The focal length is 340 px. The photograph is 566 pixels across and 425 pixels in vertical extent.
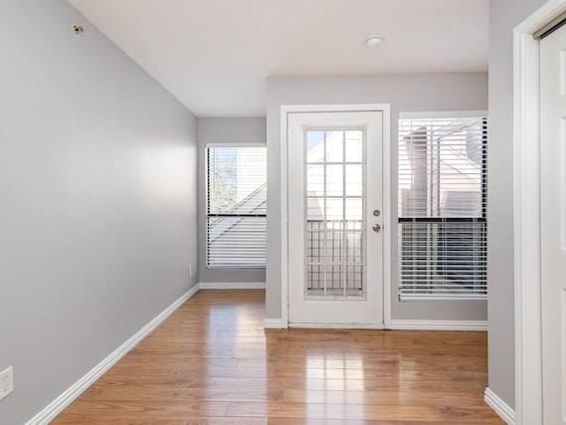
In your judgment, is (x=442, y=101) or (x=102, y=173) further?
(x=442, y=101)

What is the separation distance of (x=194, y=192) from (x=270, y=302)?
6.61ft

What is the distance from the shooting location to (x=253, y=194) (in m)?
4.79

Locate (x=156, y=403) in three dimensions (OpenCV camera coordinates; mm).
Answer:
(-728, 1102, 1983)

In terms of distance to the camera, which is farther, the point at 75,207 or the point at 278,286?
the point at 278,286

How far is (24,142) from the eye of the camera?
5.54 feet

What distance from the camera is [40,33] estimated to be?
1.80 m

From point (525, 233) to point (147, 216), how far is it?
2787mm

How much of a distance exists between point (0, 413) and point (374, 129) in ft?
10.2

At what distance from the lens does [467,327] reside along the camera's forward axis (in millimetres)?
3115

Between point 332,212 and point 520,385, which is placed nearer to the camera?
point 520,385

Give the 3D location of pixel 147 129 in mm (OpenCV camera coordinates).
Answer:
(-1212, -741, 3083)

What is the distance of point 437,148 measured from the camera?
10.4 feet

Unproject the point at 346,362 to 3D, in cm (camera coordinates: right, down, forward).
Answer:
(46, 109, 248)

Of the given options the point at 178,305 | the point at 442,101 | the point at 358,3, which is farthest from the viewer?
the point at 178,305

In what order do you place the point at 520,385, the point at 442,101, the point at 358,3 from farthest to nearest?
the point at 442,101
the point at 358,3
the point at 520,385

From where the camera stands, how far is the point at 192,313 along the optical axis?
367 centimetres

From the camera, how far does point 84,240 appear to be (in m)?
2.15

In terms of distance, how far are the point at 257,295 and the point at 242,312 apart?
72cm

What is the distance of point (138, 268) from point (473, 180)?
122 inches

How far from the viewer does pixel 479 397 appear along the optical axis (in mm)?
2013

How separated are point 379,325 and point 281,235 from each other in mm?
1235

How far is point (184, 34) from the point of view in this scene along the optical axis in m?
2.39
